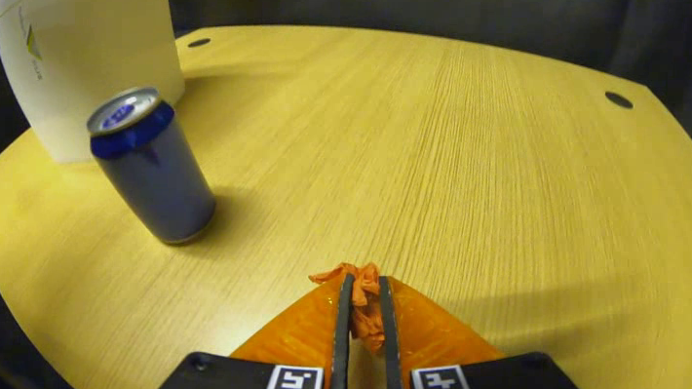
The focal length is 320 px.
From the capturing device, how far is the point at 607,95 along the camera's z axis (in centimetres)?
33.6

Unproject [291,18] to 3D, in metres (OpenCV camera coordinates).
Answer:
(-0.119, -0.419, 0.578)

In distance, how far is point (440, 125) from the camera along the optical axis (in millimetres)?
276

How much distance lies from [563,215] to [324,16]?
1.964 feet

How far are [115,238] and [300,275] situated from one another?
15.2cm

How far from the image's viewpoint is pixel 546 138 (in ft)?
0.851

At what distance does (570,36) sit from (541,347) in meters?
0.626

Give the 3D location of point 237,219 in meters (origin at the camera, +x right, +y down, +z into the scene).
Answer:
(-0.073, 0.019, 0.207)

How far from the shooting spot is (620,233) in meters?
0.175

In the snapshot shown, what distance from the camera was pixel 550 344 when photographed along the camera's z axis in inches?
5.13

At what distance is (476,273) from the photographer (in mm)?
169

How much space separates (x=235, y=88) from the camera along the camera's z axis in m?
0.351

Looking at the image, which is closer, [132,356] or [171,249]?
[132,356]

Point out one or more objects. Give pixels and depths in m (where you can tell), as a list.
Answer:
- crumpled paper [360, 287]
- pop can [152, 165]: 0.145 m

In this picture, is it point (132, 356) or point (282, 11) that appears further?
point (282, 11)

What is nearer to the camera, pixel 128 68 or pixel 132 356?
pixel 132 356

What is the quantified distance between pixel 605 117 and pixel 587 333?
0.315 meters

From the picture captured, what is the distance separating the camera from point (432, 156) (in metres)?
0.245
